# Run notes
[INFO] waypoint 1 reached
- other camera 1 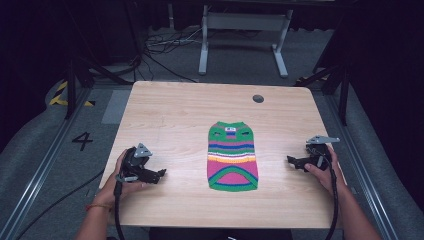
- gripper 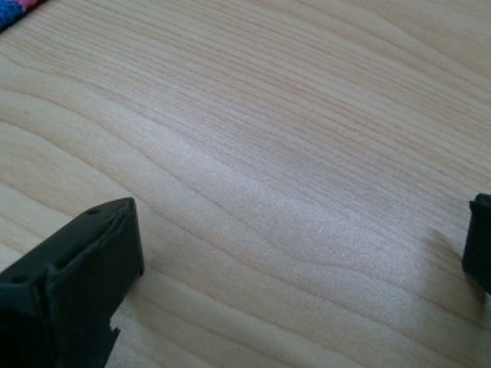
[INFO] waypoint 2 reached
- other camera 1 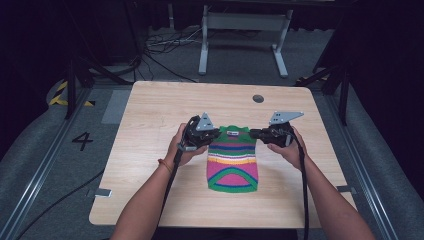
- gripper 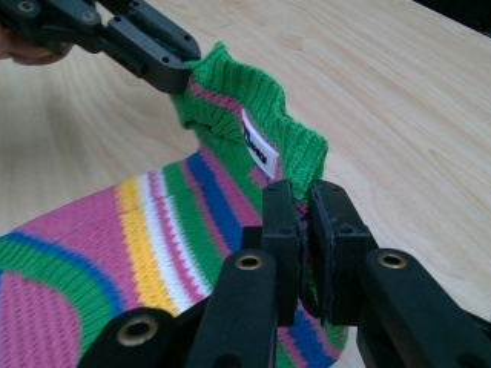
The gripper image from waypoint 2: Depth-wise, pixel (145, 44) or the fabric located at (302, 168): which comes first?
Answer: fabric located at (302, 168)
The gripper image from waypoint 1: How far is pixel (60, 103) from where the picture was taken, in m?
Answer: 0.130
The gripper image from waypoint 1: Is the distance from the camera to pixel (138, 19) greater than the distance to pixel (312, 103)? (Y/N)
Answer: Y
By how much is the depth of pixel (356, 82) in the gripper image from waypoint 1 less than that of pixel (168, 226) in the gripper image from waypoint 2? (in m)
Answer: 0.092
